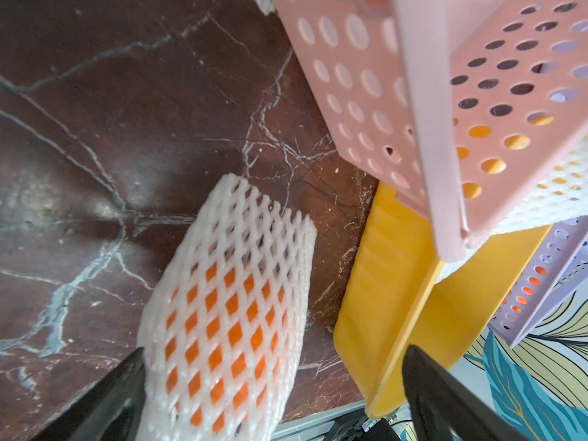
- What side-to-side motion aligns the claw with the yellow tray at (394, 315)?
- right 77 millimetres
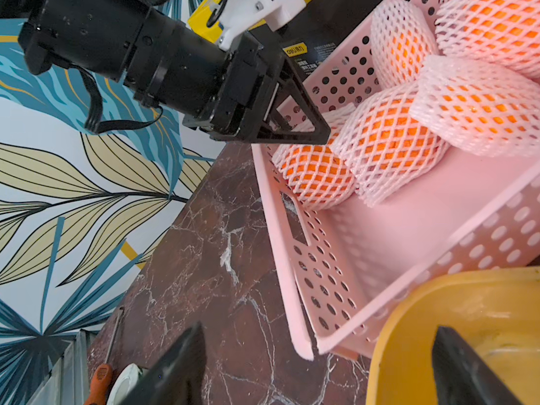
- What side-to-side motion aligns the claw with the pink basket at (481, 215)?
- right 80 millimetres
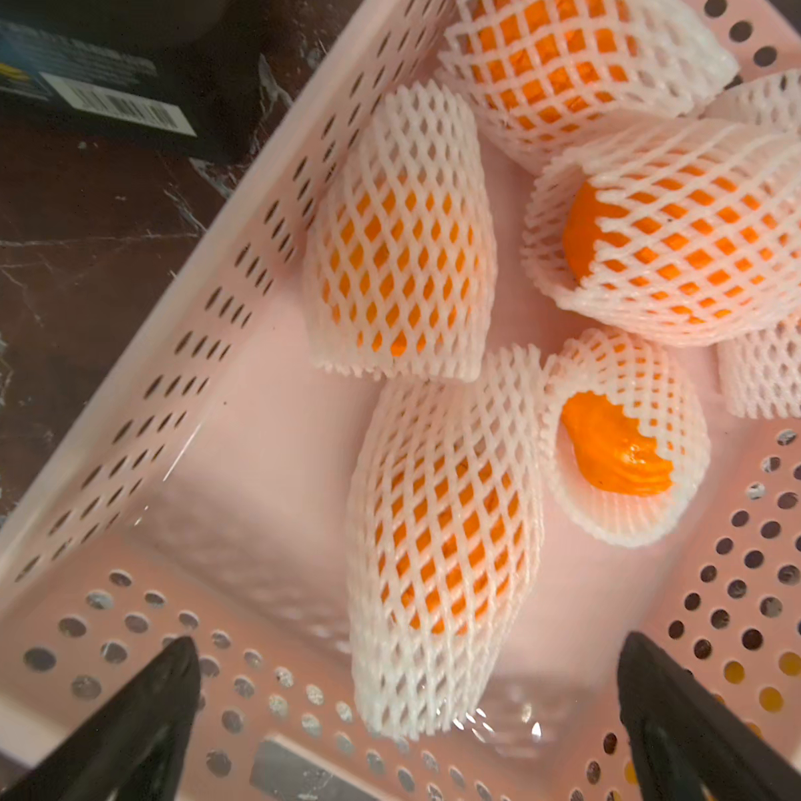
- What side-to-side motion aligns the claw with the pink basket at (175, 524)?
- left 101 millimetres
